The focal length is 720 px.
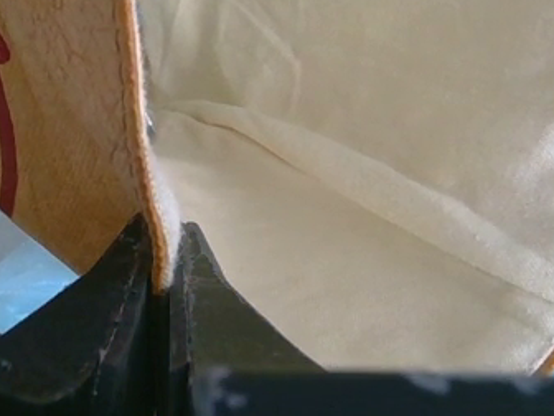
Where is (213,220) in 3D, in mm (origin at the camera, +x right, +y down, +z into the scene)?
(-28, 5, 309)

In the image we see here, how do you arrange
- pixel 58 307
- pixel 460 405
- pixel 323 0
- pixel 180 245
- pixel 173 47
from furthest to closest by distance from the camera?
pixel 173 47, pixel 323 0, pixel 180 245, pixel 58 307, pixel 460 405

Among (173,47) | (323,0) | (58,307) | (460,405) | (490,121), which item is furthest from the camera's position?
(173,47)

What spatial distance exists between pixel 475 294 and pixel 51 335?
0.191 meters

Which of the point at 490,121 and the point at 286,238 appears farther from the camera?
the point at 286,238

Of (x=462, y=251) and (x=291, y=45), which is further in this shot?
(x=291, y=45)

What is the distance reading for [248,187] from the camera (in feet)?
1.029

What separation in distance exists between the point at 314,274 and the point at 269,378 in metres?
0.247

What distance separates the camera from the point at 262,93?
32.2 cm

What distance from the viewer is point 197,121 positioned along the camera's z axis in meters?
0.347

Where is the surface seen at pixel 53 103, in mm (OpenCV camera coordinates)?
(-48, -23, 149)

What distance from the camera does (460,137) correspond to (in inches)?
10.07

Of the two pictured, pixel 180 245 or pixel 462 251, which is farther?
pixel 462 251

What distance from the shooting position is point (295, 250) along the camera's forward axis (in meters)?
0.288

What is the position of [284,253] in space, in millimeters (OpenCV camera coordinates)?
(2, 18, 289)

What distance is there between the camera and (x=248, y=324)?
0.091m

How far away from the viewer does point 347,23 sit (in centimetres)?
28.7

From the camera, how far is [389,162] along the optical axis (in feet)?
0.910

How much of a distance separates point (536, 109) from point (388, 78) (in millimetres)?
60

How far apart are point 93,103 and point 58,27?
0.054 ft

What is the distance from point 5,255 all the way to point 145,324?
1.021ft

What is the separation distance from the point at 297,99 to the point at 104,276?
21.2cm

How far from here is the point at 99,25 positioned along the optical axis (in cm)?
12.2
